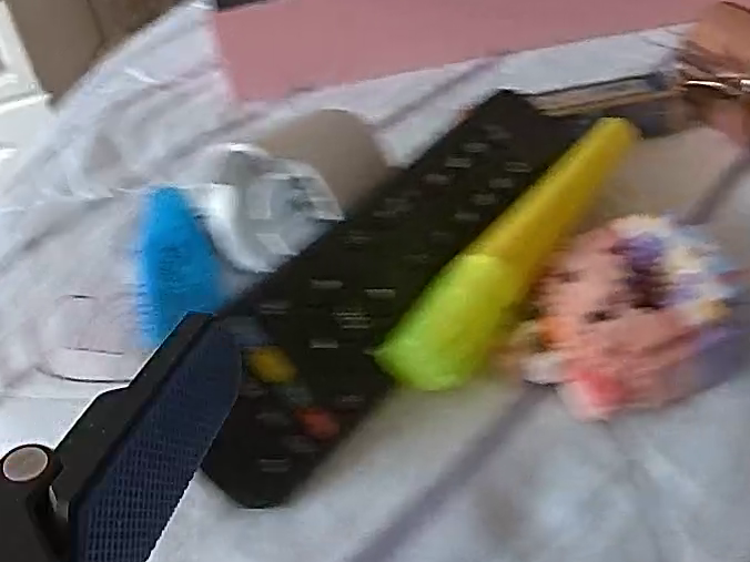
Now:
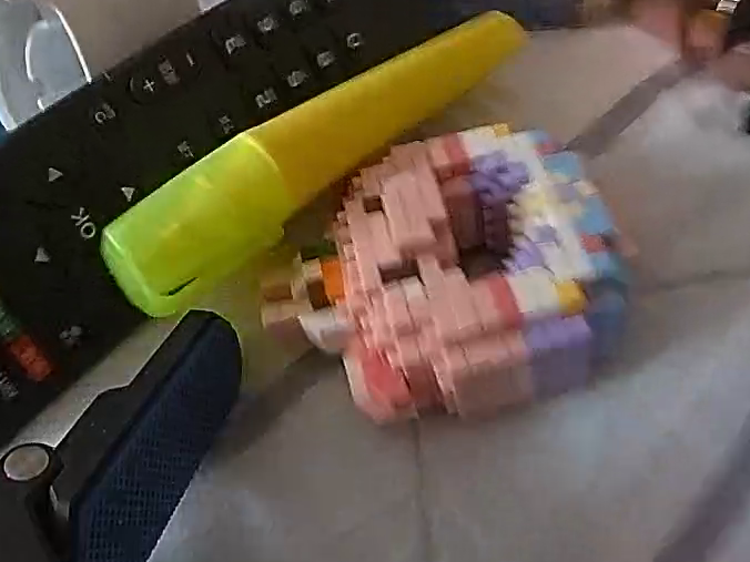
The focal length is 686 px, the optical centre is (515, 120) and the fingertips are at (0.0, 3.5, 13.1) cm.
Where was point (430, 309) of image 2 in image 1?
[626, 335]
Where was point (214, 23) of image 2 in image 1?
[420, 165]
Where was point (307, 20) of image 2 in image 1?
[484, 156]
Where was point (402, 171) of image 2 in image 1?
[582, 252]
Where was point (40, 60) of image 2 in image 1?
[274, 203]
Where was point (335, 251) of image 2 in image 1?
[545, 311]
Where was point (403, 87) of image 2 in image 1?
[565, 196]
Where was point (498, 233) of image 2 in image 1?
[654, 284]
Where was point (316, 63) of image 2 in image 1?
[491, 186]
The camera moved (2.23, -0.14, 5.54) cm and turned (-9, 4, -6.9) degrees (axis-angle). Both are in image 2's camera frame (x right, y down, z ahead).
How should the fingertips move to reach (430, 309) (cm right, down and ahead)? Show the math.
Match in image 1: (626, 335)
Lens distortion: small
Without the rotation = (626, 335) rotated by (9, -4, 6.9) degrees = (555, 229)
Parallax in x = 555 - 430 = 125 px
Pixels from centre = 555 - 515 = 40 px
Depth = (focal length × move right - pixels from centre × move ahead) / parallax = (686 × 2.23 - 40 × 5.54) / 125 = (1529.78 - 221.6) / 125 = 1308.18 / 125 = 10.5 cm
Right of the camera = (x - centre x) × depth / focal length = (430 - 515) × 10.5 / 686 = -1.3 cm
Down from the camera = (y - centre y) × depth / focal length = (309 - 120) × 10.5 / 686 = 2.9 cm
From the fingertips = (right, down, depth) - fingertips = (-1.3, 2.9, 10.5) - (0.0, 3.5, 13.1) = (-1.3, -0.6, -2.6) cm
Between the fingers? maybe
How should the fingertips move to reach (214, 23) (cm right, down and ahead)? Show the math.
Match in image 1: (420, 165)
Lens distortion: too large to triangulate
Estimated depth ≈ 12.7 cm
Right of the camera ≈ -6.0 cm
Down from the camera ≈ -1.9 cm
From the fingertips = (right, down, depth) - fingertips = (-6.0, -1.9, 12.7) - (0.0, 3.5, 13.1) = (-6.0, -5.4, -0.4) cm
Between the fingers? no
